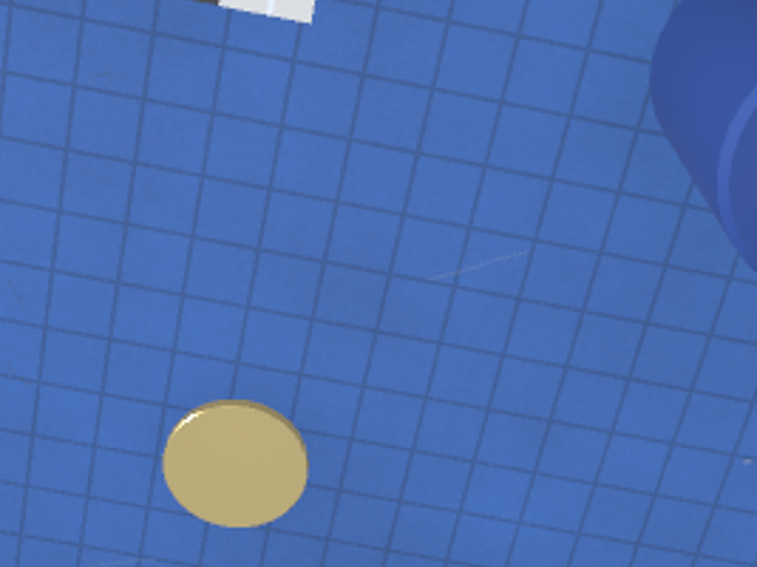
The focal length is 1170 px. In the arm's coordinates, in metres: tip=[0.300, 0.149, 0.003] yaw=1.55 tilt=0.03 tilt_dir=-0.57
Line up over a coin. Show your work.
Coin: pixel (236, 463)
Spot straight below the gripper: (370, 340)
Gap right in the image ~ -0.019 m
Gap up in the image ~ -0.018 m
Image right, in the arm's axes = (cos(yaw), sin(yaw)) = (cos(1.55), sin(1.55)) = (0.021, 1.000)
Image up, in the arm's axes = (-sin(yaw), cos(yaw)) = (-1.000, 0.021)
Move = gap right * image right + gap up * image up = -0.019 * (0.021, 1.000) + (-0.018) * (-1.000, 0.021) = (0.018, -0.019) m
Target = tip + move = (0.300, 0.149) + (0.018, -0.019) = (0.318, 0.130) m
Length of the move = sqrt(0.018**2 + (-0.019)**2) = 0.026 m
Already lined up (within 0.02 m)? 0.026 >= 0.02, so no
